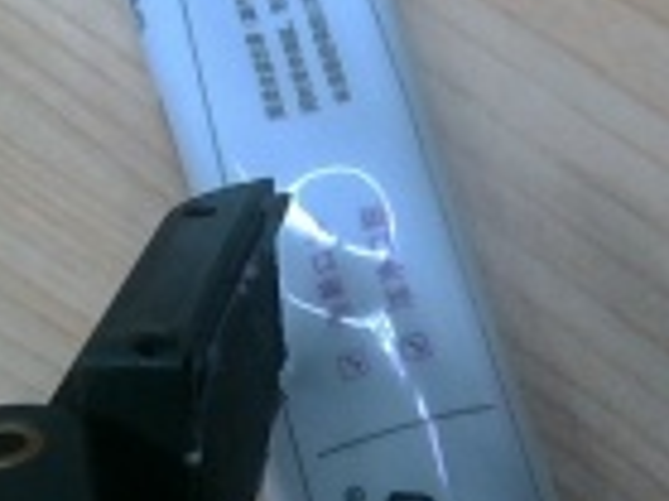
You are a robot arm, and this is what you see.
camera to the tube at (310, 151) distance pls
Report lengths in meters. It's roughly 0.127 m from the lens.
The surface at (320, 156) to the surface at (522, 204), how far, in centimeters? Just about 3.5 cm.
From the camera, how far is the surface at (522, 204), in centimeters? Estimated at 14.6 cm.
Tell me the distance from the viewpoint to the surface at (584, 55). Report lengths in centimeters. Maybe 15.5 cm.
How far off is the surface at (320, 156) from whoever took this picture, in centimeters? The camera is 12.6 cm from the surface at (320, 156).
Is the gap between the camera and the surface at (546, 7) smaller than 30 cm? yep
